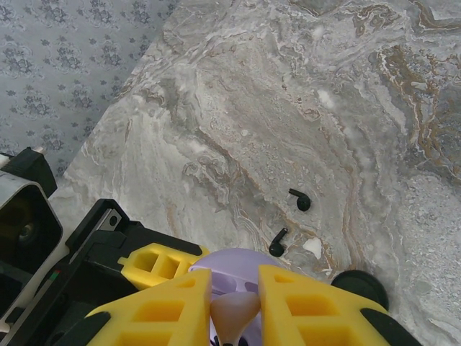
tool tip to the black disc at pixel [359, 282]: 7.9 in
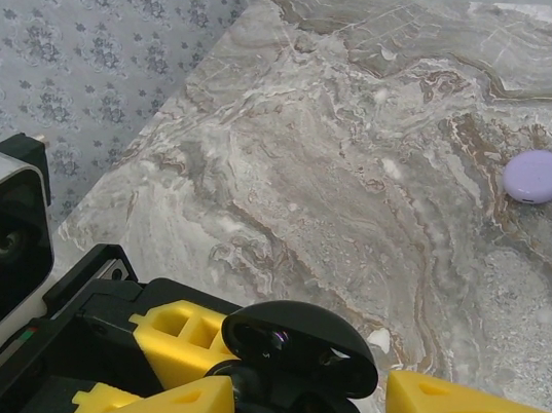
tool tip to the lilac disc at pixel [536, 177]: 12.6 in
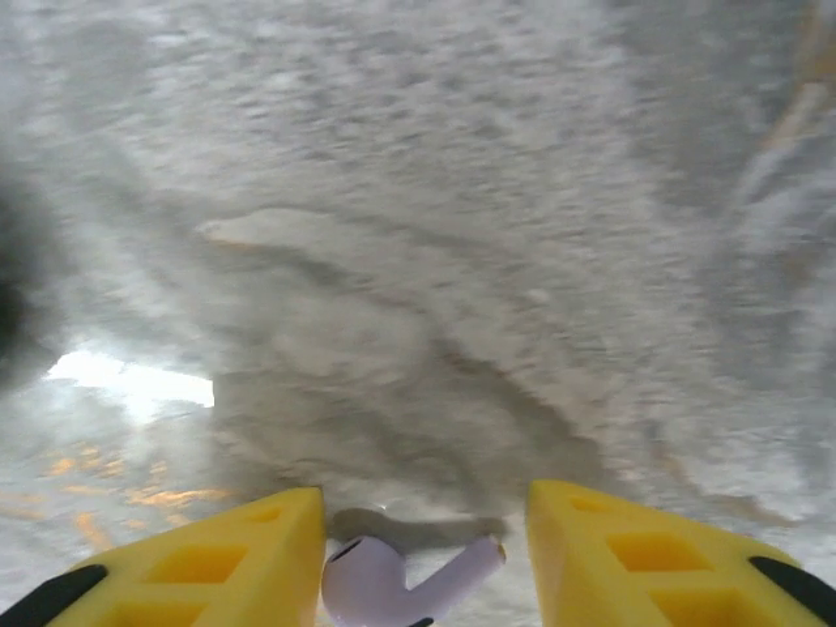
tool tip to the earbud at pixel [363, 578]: 0.7 in
